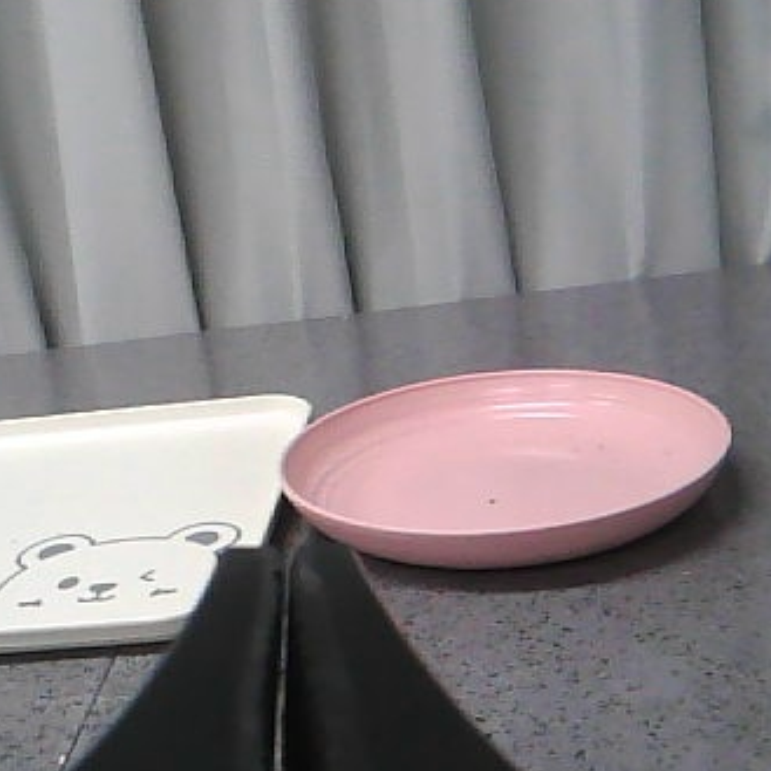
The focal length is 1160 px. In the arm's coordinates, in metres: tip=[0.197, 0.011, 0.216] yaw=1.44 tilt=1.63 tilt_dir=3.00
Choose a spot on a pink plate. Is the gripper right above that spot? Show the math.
Pink plate: pixel (509, 469)
Going straight down, the gripper lands: below the image
Offset right in the image: about 0.082 m
Offset up in the image: about 0.385 m
Image right, in the arm's axes = (cos(yaw), sin(yaw)) = (cos(1.44), sin(1.44)) = (0.130, 0.991)
Image up, in the arm's axes = (-sin(yaw), cos(yaw)) = (-0.991, 0.130)
Move = offset right * image right + offset up * image up = 0.082 * (0.130, 0.991) + 0.385 * (-0.991, 0.130) = (-0.371, 0.131) m
Target = tip + move = (0.197, 0.011) + (-0.371, 0.131) = (-0.174, 0.142) m
Length of the move = sqrt((-0.371)^2 + 0.131^2) = 0.393 m
Lined up (within 0.02 m)? 0.393 >= 0.02, so no
